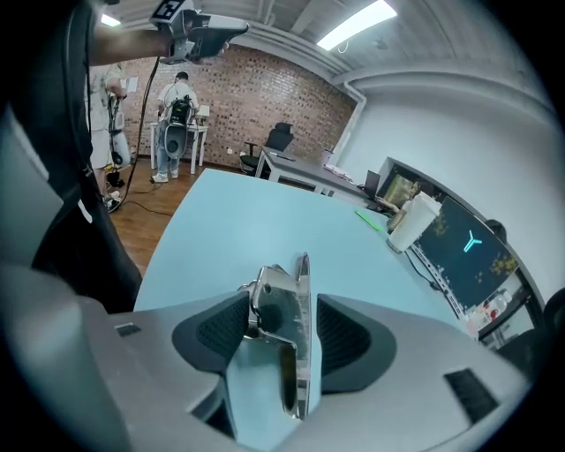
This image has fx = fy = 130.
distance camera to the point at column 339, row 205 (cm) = 45.8
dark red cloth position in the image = No dark red cloth in view.
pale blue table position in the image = column 238, row 221
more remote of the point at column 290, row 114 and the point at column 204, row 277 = point at column 290, row 114
